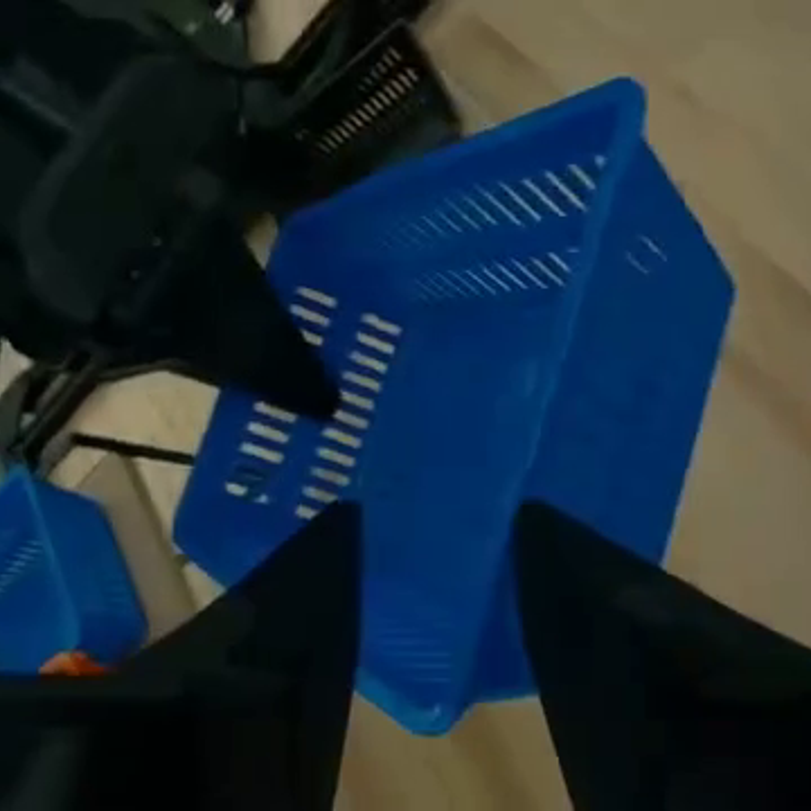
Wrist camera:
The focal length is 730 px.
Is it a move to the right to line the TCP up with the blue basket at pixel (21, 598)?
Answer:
No.
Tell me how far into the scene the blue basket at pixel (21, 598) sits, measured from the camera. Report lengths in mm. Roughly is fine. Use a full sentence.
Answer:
The estimated depth of the blue basket at pixel (21, 598) from the camera is 458 mm.
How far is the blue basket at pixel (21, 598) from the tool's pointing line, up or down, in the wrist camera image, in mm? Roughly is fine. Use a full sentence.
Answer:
Relative to where the jaws point in the wrist view, the blue basket at pixel (21, 598) is 211 mm down.
